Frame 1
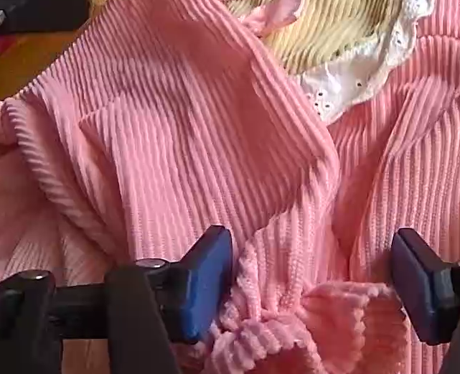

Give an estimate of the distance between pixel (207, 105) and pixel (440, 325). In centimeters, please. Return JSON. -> {"estimate_cm": 14.9}
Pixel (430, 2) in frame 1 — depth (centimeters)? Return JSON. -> {"estimate_cm": 21.3}
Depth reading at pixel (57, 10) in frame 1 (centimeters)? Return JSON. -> {"estimate_cm": 18.9}
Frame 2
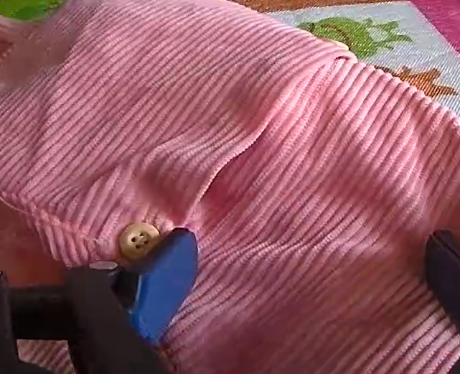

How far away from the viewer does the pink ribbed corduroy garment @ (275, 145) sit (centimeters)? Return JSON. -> {"estimate_cm": 15.1}
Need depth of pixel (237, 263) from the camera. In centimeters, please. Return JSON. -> {"estimate_cm": 14.1}
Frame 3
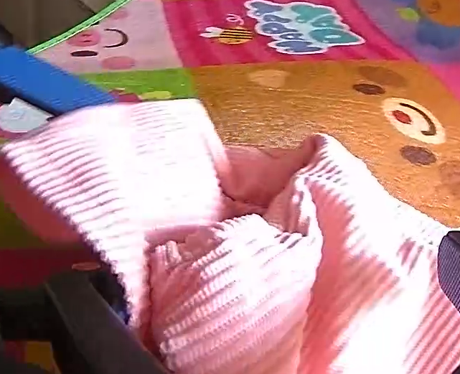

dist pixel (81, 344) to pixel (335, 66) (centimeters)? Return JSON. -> {"estimate_cm": 36.2}
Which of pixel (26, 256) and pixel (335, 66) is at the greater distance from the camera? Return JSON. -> {"estimate": "pixel (335, 66)"}
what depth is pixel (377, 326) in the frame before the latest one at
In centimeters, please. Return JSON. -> {"estimate_cm": 12.1}
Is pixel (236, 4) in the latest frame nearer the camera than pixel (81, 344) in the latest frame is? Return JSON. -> {"estimate": false}
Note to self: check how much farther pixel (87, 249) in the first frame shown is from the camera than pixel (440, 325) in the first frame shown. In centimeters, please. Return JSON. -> {"estimate_cm": 11.3}
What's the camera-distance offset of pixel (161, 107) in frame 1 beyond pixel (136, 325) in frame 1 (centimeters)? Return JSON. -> {"estimate_cm": 15.5}
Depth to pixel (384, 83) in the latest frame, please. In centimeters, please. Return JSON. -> {"estimate_cm": 38.2}
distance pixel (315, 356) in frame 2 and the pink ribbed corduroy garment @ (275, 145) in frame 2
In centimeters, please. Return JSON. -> {"estimate_cm": 6.0}
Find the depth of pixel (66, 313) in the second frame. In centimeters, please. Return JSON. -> {"estimate_cm": 8.9}
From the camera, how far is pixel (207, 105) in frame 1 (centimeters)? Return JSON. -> {"estimate_cm": 22.0}
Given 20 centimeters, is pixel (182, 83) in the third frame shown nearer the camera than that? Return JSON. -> {"estimate": false}
